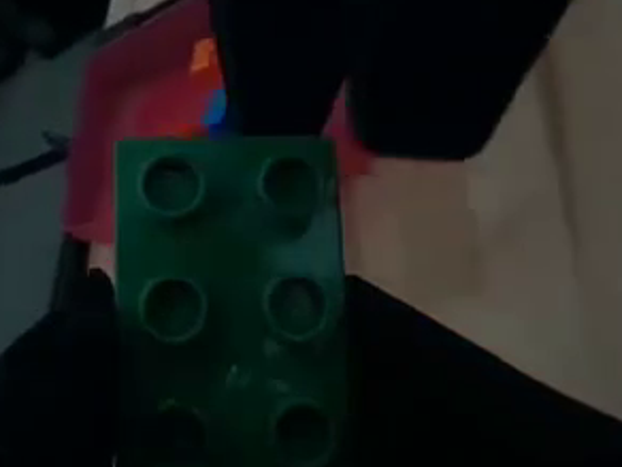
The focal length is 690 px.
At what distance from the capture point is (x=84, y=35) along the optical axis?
2.46 metres

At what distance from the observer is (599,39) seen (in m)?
0.42

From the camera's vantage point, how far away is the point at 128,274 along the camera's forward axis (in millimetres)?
92

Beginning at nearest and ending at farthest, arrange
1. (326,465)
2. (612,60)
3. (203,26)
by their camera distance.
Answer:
(326,465) < (612,60) < (203,26)

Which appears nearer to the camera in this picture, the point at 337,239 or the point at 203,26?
the point at 337,239

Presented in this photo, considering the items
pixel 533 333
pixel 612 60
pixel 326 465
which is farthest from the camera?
pixel 612 60

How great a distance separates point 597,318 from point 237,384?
12.22 inches

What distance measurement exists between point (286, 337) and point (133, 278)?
0.02m

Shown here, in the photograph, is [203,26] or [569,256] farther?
[203,26]

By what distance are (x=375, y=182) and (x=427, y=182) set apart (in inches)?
1.42

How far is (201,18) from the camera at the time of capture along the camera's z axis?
57.8 centimetres

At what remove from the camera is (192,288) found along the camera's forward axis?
9.1cm

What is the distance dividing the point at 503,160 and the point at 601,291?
0.09m

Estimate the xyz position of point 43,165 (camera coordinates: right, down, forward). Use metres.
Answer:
(-0.960, -0.243, 2.348)

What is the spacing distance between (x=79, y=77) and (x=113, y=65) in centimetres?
195.1

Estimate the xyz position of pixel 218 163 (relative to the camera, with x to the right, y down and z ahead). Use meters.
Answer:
(-0.014, -0.010, 0.099)

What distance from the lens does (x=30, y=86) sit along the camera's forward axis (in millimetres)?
2639

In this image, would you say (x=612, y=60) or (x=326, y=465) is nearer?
(x=326, y=465)

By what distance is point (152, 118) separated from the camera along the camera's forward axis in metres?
0.63

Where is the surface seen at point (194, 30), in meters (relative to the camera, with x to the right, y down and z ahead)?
(-0.102, -0.178, 0.589)

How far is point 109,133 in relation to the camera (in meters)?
0.60

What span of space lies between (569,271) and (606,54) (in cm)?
12.8

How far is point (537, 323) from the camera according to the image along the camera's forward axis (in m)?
0.38
